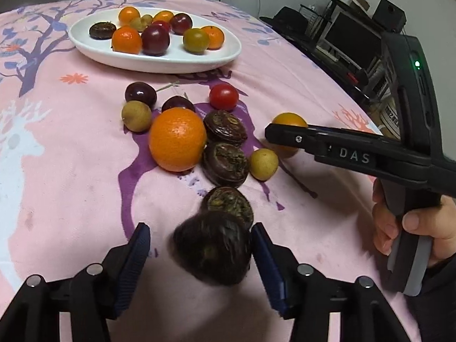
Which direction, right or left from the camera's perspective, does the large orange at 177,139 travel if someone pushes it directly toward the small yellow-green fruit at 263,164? right
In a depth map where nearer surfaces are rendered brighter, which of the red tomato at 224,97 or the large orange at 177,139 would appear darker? the red tomato
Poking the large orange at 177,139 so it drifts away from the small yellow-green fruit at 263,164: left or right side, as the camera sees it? right
